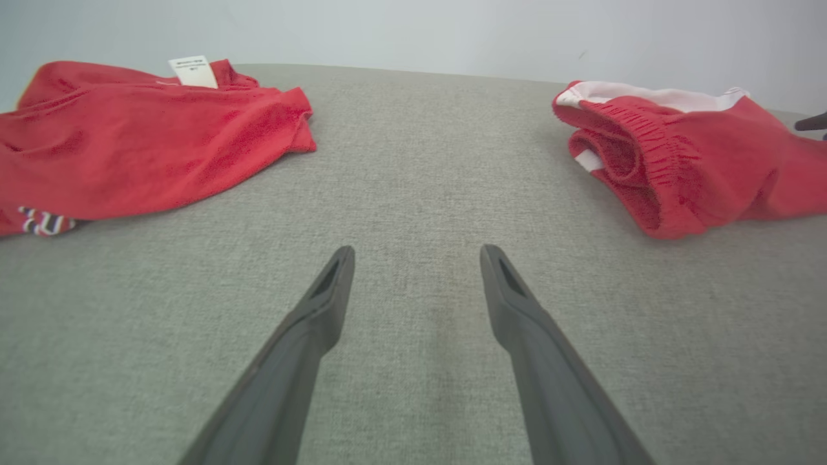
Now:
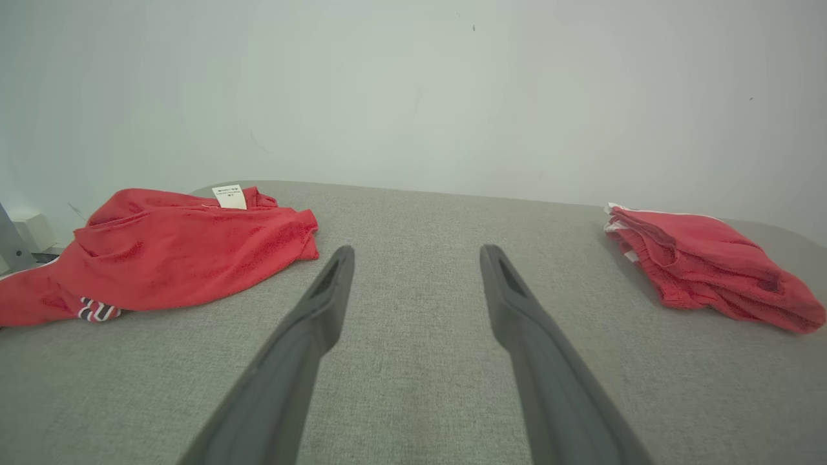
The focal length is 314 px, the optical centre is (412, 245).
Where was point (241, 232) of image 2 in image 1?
[212, 118]
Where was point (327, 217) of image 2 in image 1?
[324, 101]
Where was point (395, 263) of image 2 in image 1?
[414, 155]
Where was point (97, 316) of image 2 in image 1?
[45, 229]
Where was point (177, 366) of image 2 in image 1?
[149, 286]
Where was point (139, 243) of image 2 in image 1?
[78, 132]
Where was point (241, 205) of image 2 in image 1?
[210, 83]
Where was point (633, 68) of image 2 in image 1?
out of view
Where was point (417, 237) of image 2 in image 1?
[440, 124]
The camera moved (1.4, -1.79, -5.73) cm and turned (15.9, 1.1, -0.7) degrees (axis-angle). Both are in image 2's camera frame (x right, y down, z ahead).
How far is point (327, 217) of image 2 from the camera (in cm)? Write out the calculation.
Same point in image 1: (324, 101)
Lens distortion: small
With the camera's turn undone = (324, 101) rotated by (-15.9, -1.1, 0.7) degrees = (326, 195)
Shift in y = 195 - 217 = -22 px
Pixels from centre = 195 - 245 = -50 px
Depth = (focal length × move down - pixels from centre × move ahead) / shift = (314 × (-1.79) - (-50) × (-5.73)) / (-22) = (-562.06 - 286.5) / (-22) = -848.56 / (-22) = 38.6 cm
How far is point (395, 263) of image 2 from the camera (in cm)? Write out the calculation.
Same point in image 1: (414, 155)
Lens distortion: small
With the camera's turn undone = (414, 155) rotated by (-15.9, -1.1, 0.7) degrees = (409, 244)
Shift in y = 244 - 263 = -19 px
Pixels from centre = 244 - 245 = -1 px
Depth = (focal length × move down - pixels from centre × move ahead) / shift = (314 × (-1.79) - (-1) × (-5.73)) / (-19) = (-562.06 - 5.73) / (-19) = -567.79 / (-19) = 29.9 cm
